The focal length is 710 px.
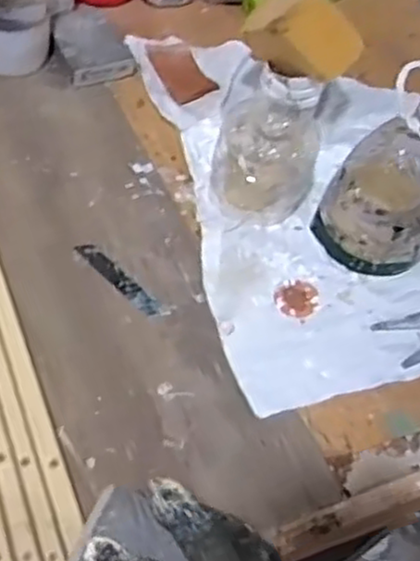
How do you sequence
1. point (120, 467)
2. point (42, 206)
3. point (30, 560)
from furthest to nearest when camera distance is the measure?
point (42, 206) → point (120, 467) → point (30, 560)

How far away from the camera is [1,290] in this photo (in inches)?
21.49

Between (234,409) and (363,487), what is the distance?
106 millimetres

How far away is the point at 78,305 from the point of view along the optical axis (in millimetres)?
573

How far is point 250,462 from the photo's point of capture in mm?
522

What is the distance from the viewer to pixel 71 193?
0.644 metres

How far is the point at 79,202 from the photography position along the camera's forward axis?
641 mm

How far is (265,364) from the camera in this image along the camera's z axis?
57.0 cm

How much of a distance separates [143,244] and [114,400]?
157mm

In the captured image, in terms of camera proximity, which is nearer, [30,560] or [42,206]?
[30,560]

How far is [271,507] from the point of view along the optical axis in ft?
1.661

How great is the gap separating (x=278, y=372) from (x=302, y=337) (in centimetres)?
4.2

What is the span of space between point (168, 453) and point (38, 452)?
9.8 cm

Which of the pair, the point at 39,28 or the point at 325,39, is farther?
the point at 39,28

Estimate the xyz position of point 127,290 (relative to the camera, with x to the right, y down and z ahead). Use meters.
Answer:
(-0.070, 0.008, 0.592)

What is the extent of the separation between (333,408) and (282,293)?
109 mm

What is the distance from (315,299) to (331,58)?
218 millimetres

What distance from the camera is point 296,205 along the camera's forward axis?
2.224 ft

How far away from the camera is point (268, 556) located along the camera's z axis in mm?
389

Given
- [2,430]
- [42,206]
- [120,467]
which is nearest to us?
[2,430]

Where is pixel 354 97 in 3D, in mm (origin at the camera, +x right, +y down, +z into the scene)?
(156, -200, 797)

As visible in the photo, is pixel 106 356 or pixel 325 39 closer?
pixel 106 356

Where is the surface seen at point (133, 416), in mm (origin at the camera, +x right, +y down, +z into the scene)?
(-58, 102, 526)
